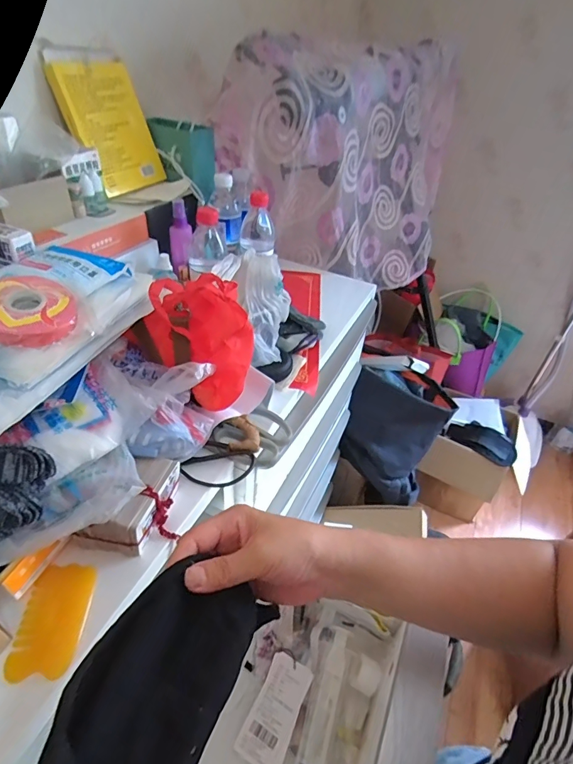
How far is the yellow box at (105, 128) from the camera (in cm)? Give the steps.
Edge pixels: (75, 49), (133, 192)
Actual size ≈ 24.7 cm
Size in the image = √((133 - 75)² + (192 - 49)²) = 154 px
Focal length ≈ 410 px
Depth = focal length × actual size / size in the image = 410 × 24.7 / 154 = 65.8 cm
